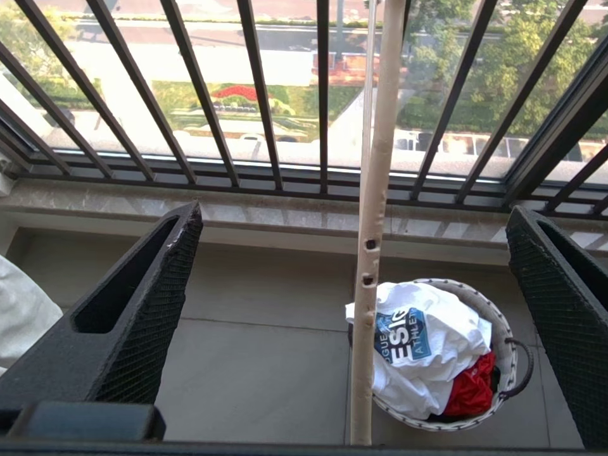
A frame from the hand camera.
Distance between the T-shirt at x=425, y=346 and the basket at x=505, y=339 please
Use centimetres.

24 centimeters

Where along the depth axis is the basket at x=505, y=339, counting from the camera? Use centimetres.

98 centimeters

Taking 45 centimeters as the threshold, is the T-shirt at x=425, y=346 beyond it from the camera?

yes

